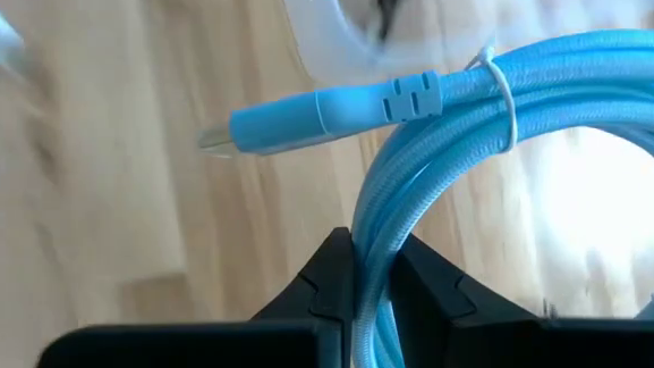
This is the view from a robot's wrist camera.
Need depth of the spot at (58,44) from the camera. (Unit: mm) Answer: 184 mm
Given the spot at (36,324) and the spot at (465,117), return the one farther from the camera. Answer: the spot at (36,324)
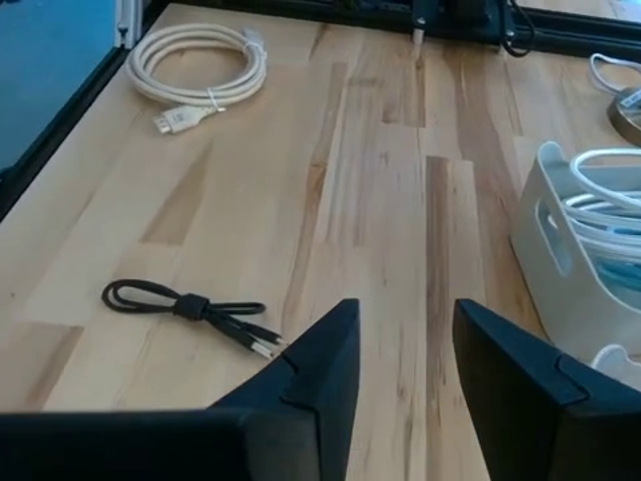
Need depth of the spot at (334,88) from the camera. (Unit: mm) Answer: 458 mm
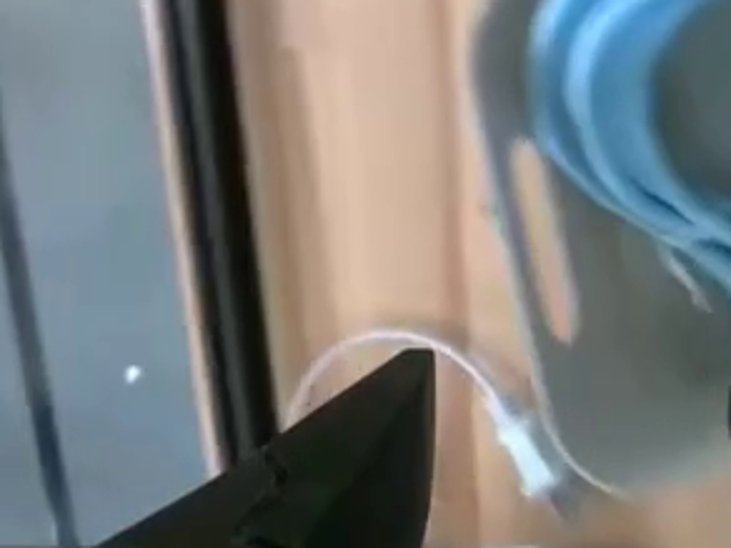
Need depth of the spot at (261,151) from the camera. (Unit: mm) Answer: 343 mm
